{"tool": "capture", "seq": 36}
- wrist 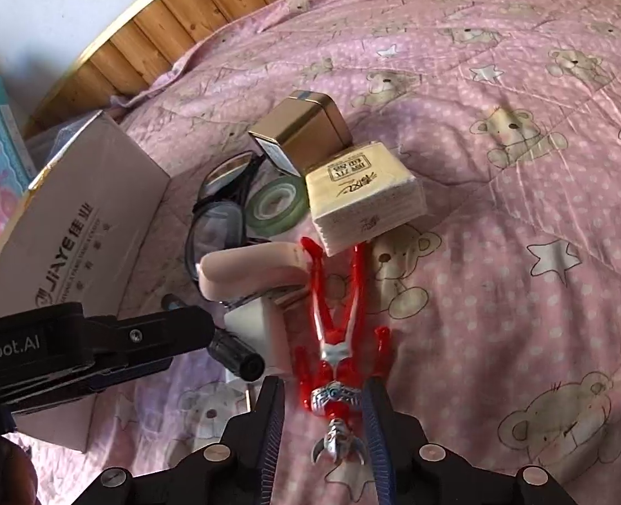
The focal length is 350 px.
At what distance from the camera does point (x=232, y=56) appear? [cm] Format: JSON {"answer_cm": 55.7}
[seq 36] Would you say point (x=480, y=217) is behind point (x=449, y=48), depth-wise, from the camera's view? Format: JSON {"answer": false}
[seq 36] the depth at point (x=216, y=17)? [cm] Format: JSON {"answer_cm": 57.9}
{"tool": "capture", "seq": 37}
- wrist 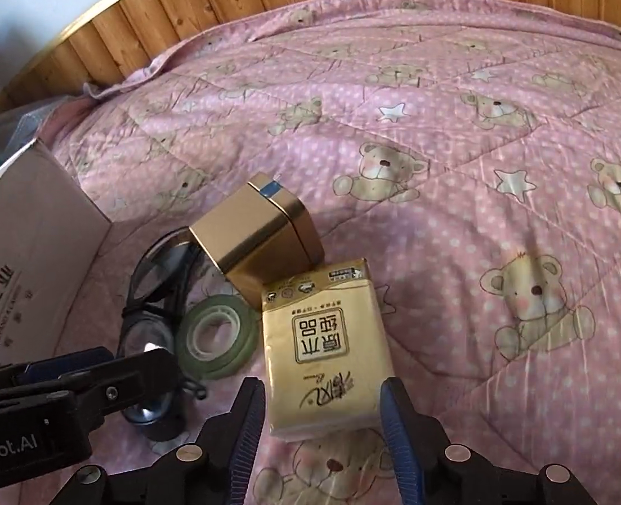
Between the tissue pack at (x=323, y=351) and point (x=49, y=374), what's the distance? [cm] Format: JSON {"answer_cm": 13.9}
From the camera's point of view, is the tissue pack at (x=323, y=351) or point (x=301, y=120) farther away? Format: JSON {"answer": "point (x=301, y=120)"}
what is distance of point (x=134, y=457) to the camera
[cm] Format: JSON {"answer_cm": 15.2}
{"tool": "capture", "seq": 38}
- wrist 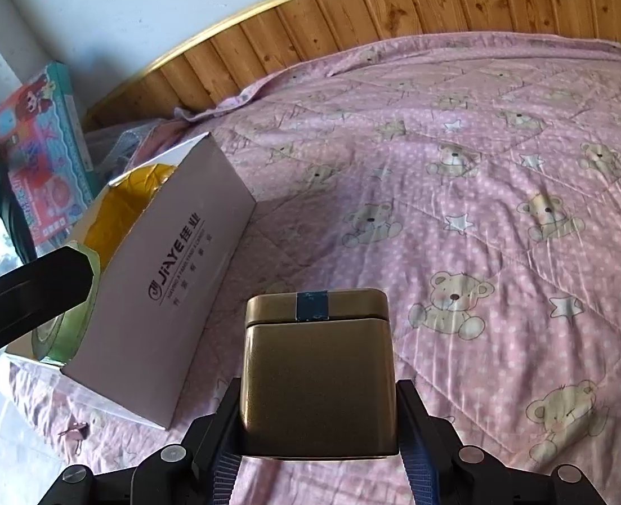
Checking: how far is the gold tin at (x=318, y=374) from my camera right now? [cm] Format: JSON {"answer_cm": 9.4}
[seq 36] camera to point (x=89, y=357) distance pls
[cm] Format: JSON {"answer_cm": 8.7}
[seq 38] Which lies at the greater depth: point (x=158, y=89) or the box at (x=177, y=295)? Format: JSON {"answer": "point (x=158, y=89)"}
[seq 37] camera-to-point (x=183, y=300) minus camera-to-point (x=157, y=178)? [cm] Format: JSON {"answer_cm": -12.0}
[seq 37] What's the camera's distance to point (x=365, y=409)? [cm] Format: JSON {"answer_cm": 11.9}
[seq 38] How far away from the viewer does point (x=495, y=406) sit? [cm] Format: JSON {"answer_cm": 18.1}
